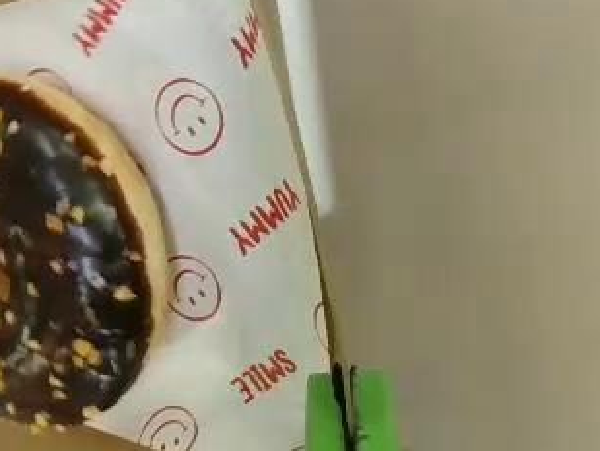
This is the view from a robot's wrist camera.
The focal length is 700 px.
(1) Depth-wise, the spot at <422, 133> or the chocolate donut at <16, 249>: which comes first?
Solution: In this photo, of the spot at <422, 133> and the chocolate donut at <16, 249>, the one closer to the camera is the chocolate donut at <16, 249>.
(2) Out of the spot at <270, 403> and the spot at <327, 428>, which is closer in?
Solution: Of the spot at <270, 403> and the spot at <327, 428>, the one in front from the camera's view is the spot at <327, 428>.
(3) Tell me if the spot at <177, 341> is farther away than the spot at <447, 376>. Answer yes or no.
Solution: no
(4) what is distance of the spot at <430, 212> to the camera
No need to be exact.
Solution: Along the camera's viewing axis, the spot at <430, 212> is 10 inches out.
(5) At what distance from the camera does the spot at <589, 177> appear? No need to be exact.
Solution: The distance from the camera to the spot at <589, 177> is 10 inches.
